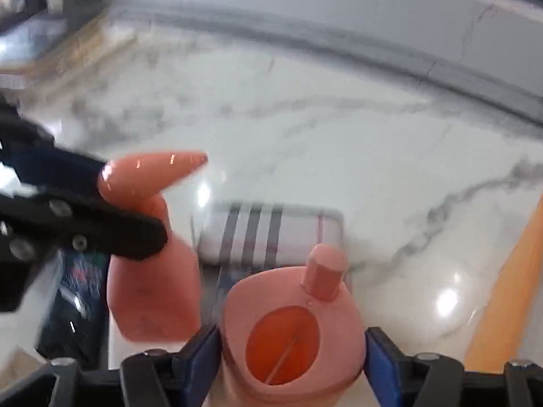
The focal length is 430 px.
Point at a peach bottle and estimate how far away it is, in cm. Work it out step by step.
Pixel: (292, 324)
Edges: (223, 358), (363, 323)
Apparent size = √((363 - 223)² + (358 - 323)²) = 144 px
Actual size ≈ 4.3 cm
Distance from the camera = focal length × actual size / apparent size = 430 × 4.3 / 144 = 12.8 cm
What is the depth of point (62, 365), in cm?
8.1
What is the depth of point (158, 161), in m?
0.140
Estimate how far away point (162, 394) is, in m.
0.076
